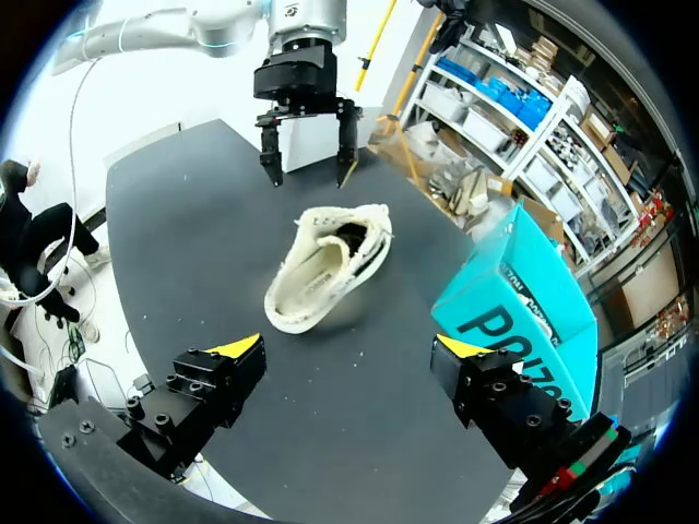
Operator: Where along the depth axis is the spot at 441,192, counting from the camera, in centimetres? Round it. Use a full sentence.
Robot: In this image, the depth of the spot at 441,192 is roughly 171 centimetres.
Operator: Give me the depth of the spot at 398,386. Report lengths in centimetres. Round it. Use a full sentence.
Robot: Along the camera's viewing axis, the spot at 398,386 is 29 centimetres out.
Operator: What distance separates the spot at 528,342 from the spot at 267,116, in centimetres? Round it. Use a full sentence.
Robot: The segment joining the spot at 528,342 and the spot at 267,116 has a length of 47 centimetres.
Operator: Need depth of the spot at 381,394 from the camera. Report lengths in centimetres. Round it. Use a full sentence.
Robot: From the lens, the spot at 381,394 is about 28 centimetres away.
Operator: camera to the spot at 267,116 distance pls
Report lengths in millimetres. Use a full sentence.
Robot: The distance from the camera to the spot at 267,116 is 238 millimetres.
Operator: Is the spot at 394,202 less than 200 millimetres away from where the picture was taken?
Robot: no
